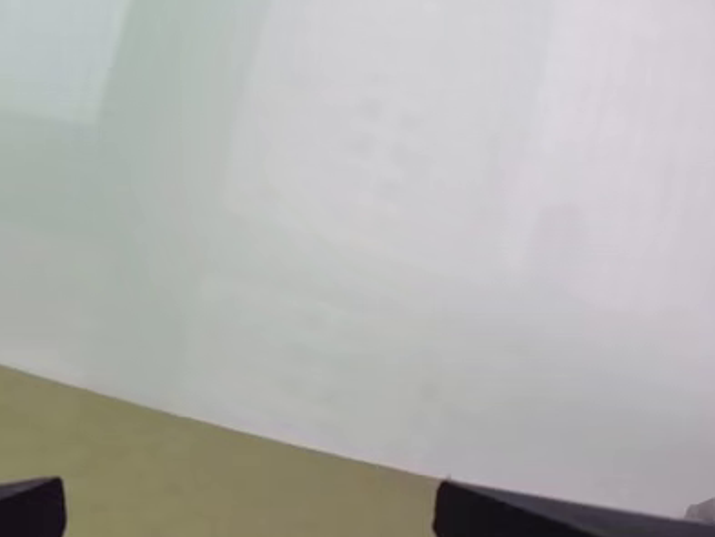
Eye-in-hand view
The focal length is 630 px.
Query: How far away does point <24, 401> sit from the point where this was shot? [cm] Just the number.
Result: 45.9
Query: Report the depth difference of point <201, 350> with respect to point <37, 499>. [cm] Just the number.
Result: 46.3
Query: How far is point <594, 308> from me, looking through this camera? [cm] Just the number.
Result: 61.4
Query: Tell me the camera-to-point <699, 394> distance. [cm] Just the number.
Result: 65.3
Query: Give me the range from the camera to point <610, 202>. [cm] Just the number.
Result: 60.7
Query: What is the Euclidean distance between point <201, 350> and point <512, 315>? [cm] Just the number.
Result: 29.5
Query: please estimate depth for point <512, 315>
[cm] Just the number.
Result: 59.8
